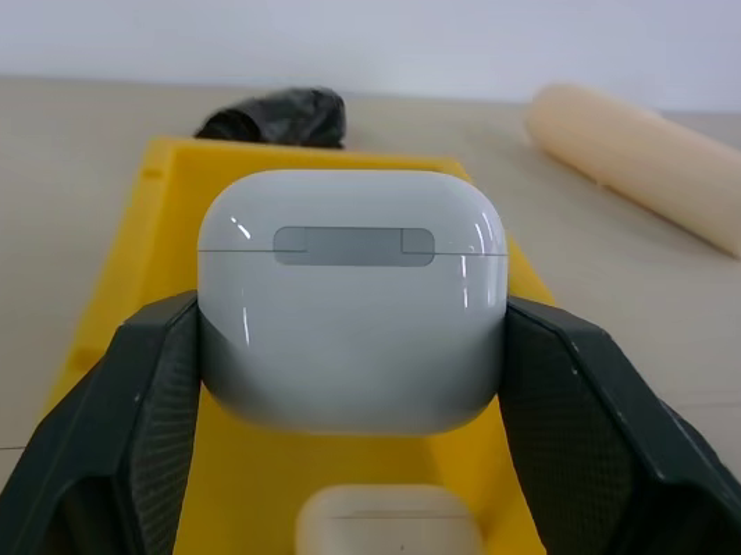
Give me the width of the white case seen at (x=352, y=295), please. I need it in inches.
Roughly 2.0 in.
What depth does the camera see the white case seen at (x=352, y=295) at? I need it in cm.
Roughly 8.5 cm.
